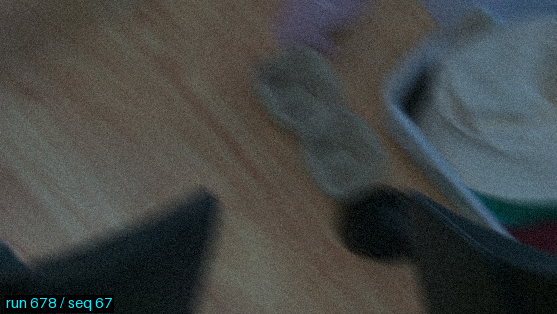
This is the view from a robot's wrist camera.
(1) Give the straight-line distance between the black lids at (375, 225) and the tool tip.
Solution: ~30.6 cm
